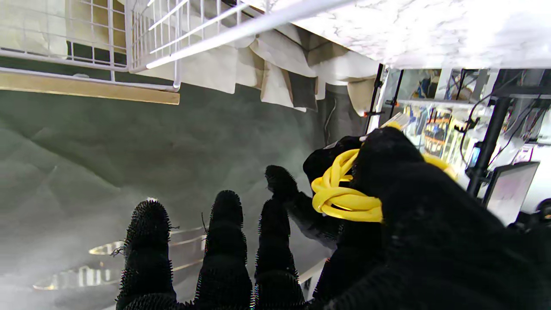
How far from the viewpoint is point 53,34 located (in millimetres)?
475

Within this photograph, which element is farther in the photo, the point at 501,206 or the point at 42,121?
the point at 501,206

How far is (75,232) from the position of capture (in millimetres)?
554

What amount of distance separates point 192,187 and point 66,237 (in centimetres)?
31.3

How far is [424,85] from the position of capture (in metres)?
2.669

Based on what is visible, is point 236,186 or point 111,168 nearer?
point 111,168

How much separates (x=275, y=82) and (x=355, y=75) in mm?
607

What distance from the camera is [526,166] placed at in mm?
739

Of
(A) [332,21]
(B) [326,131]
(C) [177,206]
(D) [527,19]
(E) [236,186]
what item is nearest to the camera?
(D) [527,19]

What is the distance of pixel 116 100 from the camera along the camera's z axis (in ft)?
1.872

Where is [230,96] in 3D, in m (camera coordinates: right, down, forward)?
(-0.132, -0.205, 0.779)

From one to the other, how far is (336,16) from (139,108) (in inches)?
20.13

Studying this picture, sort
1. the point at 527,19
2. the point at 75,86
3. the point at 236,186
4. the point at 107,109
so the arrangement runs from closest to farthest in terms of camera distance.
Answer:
the point at 75,86, the point at 527,19, the point at 107,109, the point at 236,186

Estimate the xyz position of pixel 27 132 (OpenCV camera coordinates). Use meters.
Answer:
(-0.503, -0.053, 0.479)

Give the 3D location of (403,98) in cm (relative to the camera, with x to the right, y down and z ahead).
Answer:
(127.7, -57.3, 223.9)

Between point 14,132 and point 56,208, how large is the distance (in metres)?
0.179

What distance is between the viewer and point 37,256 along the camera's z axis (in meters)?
0.517

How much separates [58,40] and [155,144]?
0.292 m

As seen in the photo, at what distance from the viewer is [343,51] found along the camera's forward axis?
1.247m

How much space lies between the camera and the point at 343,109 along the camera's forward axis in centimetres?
134.8

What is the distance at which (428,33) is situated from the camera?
46.9 cm

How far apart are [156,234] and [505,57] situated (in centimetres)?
79.3

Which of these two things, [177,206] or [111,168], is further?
[177,206]
